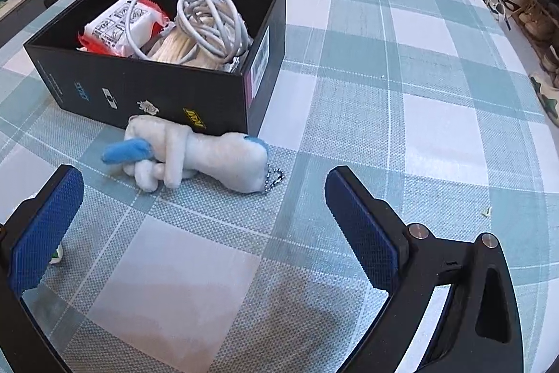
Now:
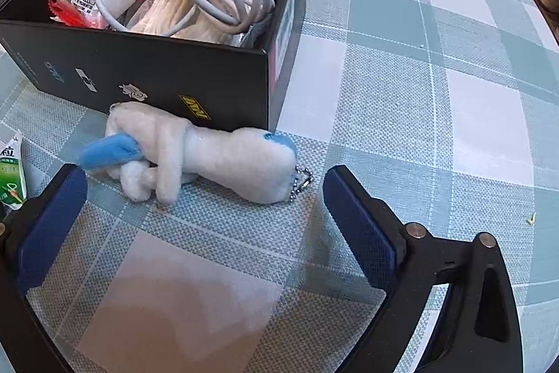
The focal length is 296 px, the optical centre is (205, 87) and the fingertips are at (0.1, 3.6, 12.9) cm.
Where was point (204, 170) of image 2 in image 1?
[200, 165]
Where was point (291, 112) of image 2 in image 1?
[269, 128]
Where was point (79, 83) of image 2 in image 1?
[102, 101]
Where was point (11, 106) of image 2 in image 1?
[35, 121]
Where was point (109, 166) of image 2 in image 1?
[126, 163]
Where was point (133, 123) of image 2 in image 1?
[147, 130]
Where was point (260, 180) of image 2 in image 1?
[241, 173]
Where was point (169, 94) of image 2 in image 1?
[175, 108]
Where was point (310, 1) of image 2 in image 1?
[289, 43]
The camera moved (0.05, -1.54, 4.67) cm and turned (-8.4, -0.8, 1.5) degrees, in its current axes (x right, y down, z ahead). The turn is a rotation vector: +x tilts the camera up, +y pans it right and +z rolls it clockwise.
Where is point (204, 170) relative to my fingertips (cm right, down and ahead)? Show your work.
In image 1: (200, 165)
Lens distortion: small
Without the rotation = (200, 165) rotated by (8.4, 0.8, -1.5) degrees = (206, 120)
Disparity in y = 120 - 170 = -50 px
Pixels from centre = 120 - 87 = 33 px
Depth = (focal length * move down - pixels from centre * move ahead) / disparity = (296 * (-1.54) - 33 * 4.67) / (-50) = (-455.84 - 154.11) / (-50) = -609.95 / (-50) = 12.2 cm
Right of the camera = (x - centre x) * depth / focal length = (204 - 205) * 12.2 / 296 = 0.0 cm
Down from the camera = (y - centre y) * depth / focal length = (170 - 87) * 12.2 / 296 = 3.4 cm
Offset = (right, down, depth) - fingertips = (0.0, 3.4, 12.2) - (0.1, 3.6, 12.9) = (-0.1, -0.2, -0.7) cm
Between the fingers? yes
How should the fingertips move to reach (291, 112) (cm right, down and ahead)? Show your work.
In image 1: (269, 128)
Lens distortion: small
Without the rotation = (269, 128) rotated by (8.4, 0.8, -1.5) degrees = (273, 83)
Disparity in y = 83 - 112 = -29 px
Pixels from centre = 83 - 87 = -4 px
Depth = (focal length * move down - pixels from centre * move ahead) / disparity = (296 * (-1.54) - (-4) * 4.67) / (-29) = (-455.84 - (-18.68)) / (-29) = -437.16 / (-29) = 15.1 cm
Right of the camera = (x - centre x) * depth / focal length = (291 - 205) * 15.1 / 296 = 4.4 cm
Down from the camera = (y - centre y) * depth / focal length = (112 - 87) * 15.1 / 296 = 1.3 cm
Offset = (right, down, depth) - fingertips = (4.4, 1.3, 15.1) - (0.1, 3.6, 12.9) = (4.3, -2.3, 2.2) cm
Between the fingers? no
